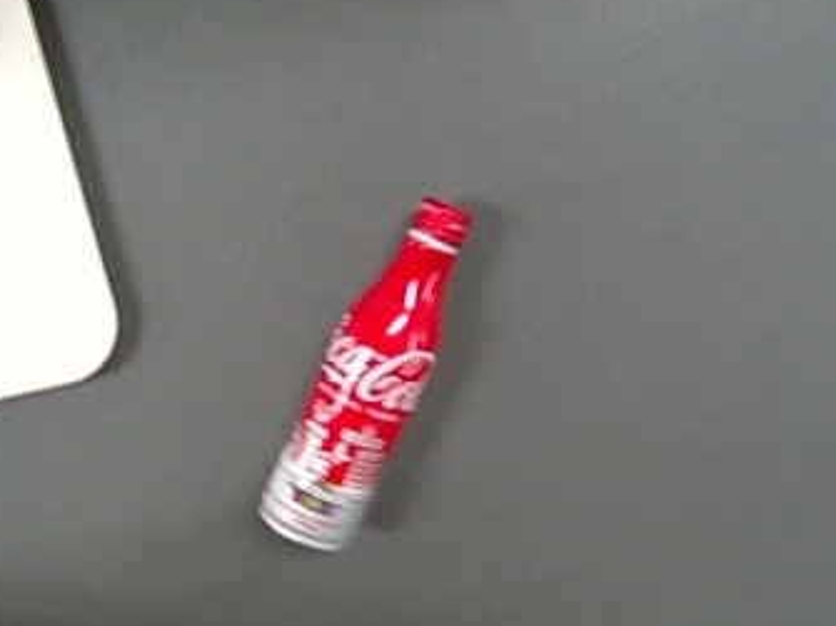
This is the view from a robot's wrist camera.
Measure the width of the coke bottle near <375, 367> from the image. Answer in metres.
~0.049 m
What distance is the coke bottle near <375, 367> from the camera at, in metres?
~0.469 m
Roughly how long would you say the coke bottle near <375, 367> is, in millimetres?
~184 mm
